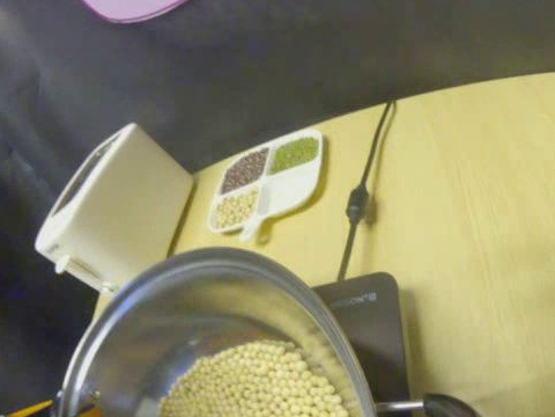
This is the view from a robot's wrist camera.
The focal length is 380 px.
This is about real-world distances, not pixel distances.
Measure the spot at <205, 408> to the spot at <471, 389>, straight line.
Around 7.6 in, point to point.
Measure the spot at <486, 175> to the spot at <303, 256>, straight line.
Around 7.9 in, point to point.
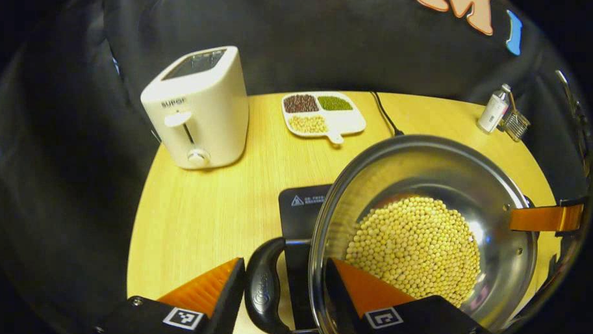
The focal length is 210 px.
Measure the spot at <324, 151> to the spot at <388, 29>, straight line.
Around 14.2 in, point to point.
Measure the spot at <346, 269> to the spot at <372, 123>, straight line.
Around 14.0 in, point to point.
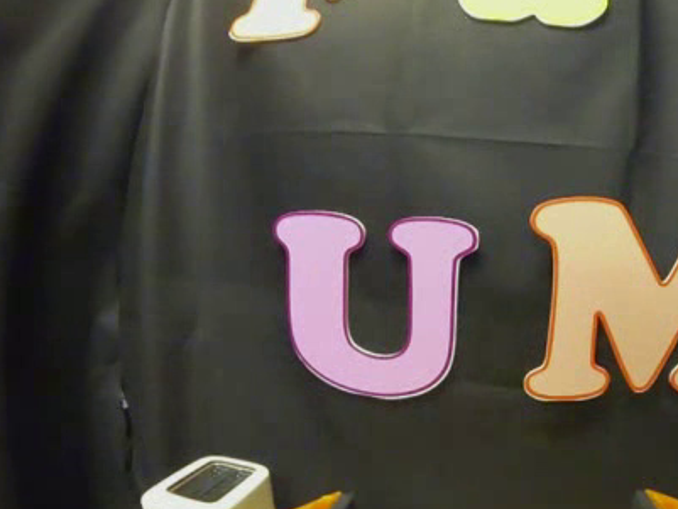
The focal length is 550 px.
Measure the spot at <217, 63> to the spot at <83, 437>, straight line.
Around 30.9 in, point to point.
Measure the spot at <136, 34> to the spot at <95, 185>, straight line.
Around 13.5 in, point to point.
